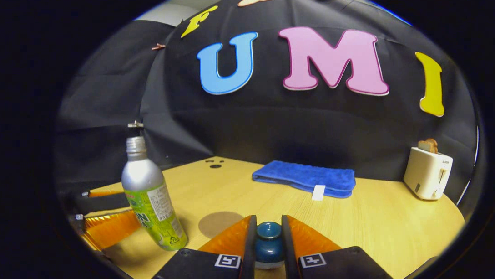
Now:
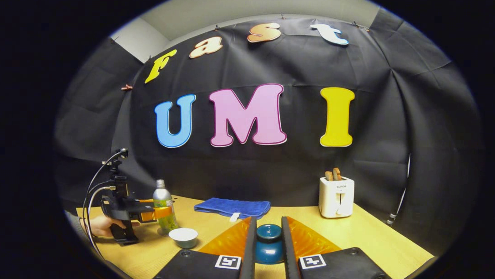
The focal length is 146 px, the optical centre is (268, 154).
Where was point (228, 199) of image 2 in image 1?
[296, 163]
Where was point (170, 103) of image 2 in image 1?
[220, 45]
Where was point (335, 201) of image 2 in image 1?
[437, 179]
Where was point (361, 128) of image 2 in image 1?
[448, 102]
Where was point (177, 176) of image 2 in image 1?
[228, 132]
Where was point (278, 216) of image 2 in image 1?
[369, 192]
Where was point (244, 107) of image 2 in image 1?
[332, 46]
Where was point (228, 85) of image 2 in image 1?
[303, 24]
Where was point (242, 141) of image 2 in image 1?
[332, 84]
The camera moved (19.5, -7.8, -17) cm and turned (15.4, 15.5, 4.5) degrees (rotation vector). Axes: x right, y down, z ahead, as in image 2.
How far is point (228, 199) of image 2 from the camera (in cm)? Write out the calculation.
In image 1: (296, 163)
Lens distortion: too large to triangulate
Estimated depth: about 75.3 cm
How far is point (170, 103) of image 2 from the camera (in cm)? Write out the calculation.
In image 1: (220, 45)
Lens distortion: too large to triangulate
Estimated depth: about 71.5 cm
